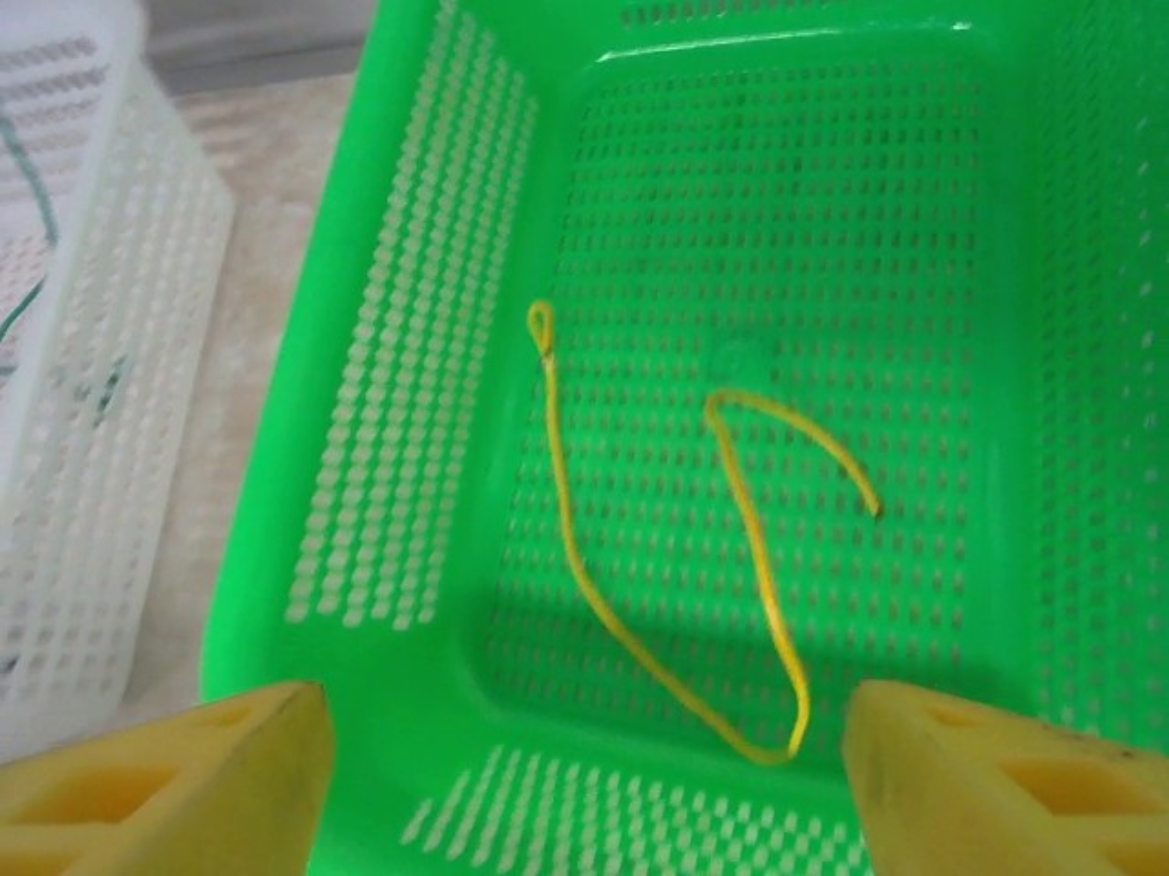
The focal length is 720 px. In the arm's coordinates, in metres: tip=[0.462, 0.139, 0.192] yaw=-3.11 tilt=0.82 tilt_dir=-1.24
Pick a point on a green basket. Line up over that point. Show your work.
Green basket: at (874, 214)
Where the gripper would land: (738, 696)
Offset right in the image ~ 0.068 m
Offset up in the image ~ 0.180 m
Image right, in the arm's axes = (cos(yaw), sin(yaw)) = (cos(-3.11), sin(-3.11)) = (-1.000, -0.032)
Image up, in the arm's axes = (-sin(yaw), cos(yaw)) = (0.032, -1.000)
Move = offset right * image right + offset up * image up = 0.068 * (-1.000, -0.032) + 0.180 * (0.032, -1.000) = (-0.062, -0.182) m
Goal = tip + move = (0.462, 0.139) + (-0.062, -0.182) = (0.400, -0.043) m
Length of the move = sqrt((-0.062)**2 + (-0.182)**2) = 0.192 m
Lined up before the move (within 0.02 m)? 0.192 >= 0.02, so no
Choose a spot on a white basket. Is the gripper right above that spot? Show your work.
White basket: at (99, 360)
Where the gripper would land: (738, 696)
Offset right in the image ~ -0.234 m
Offset up in the image ~ 0.129 m
Image right, in the arm's axes = (cos(yaw), sin(yaw)) = (cos(-3.11), sin(-3.11)) = (-1.000, -0.032)
Image up, in the arm's axes = (-sin(yaw), cos(yaw)) = (0.032, -1.000)
Move = offset right * image right + offset up * image up = -0.234 * (-1.000, -0.032) + 0.129 * (0.032, -1.000) = (0.238, -0.122) m
Goal = tip + move = (0.462, 0.139) + (0.238, -0.122) = (0.700, 0.017) m
Length of the move = sqrt(0.238**2 + (-0.122)**2) = 0.267 m
Lined up (within 0.02 m)? 0.267 >= 0.02, so no
